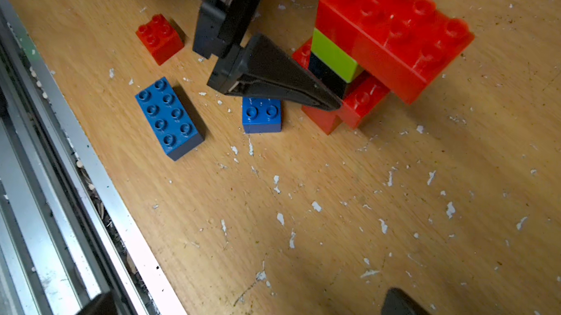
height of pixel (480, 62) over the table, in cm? 0.0
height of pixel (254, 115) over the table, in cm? 2.3
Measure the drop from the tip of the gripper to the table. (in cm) 11.9
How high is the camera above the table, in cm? 22.4
